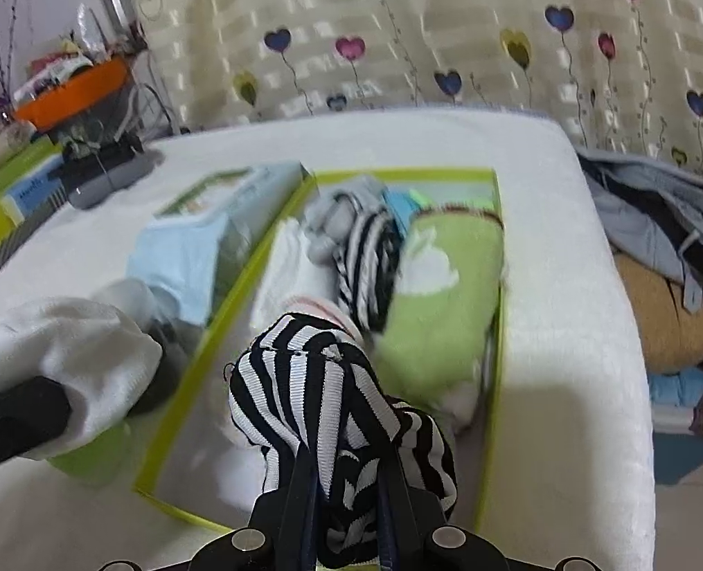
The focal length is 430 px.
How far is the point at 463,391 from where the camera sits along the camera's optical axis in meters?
0.170

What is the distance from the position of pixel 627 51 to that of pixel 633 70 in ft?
0.123

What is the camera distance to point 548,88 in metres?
0.610

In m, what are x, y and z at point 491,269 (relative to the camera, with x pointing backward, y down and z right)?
(-0.195, -0.009, 0.066)

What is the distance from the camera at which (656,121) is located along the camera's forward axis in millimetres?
593

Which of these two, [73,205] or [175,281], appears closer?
[175,281]

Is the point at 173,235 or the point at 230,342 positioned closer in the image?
the point at 230,342

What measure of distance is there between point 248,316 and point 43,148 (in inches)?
29.66

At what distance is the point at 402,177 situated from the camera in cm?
33.4

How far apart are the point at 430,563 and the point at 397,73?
77.0 centimetres

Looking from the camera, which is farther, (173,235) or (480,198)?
(480,198)

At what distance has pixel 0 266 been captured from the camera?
54.7 cm

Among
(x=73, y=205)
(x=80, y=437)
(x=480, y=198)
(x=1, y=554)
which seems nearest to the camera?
(x=80, y=437)

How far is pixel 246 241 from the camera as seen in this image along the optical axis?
0.279 meters

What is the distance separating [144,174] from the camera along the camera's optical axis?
22.91 inches

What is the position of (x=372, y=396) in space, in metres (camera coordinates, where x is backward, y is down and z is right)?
(-0.110, 0.029, 0.006)

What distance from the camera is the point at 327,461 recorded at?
0.098 m

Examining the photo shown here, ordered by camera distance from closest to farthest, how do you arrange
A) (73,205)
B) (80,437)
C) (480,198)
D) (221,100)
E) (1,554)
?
1. (80,437)
2. (1,554)
3. (480,198)
4. (73,205)
5. (221,100)

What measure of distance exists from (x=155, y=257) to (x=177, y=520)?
16.7 centimetres

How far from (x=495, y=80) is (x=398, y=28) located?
0.184m

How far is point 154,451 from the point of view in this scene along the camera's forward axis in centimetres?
17.8

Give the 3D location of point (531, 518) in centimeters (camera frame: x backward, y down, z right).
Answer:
(-15.1, 9.6, 7.9)

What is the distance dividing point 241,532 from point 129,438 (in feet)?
0.640
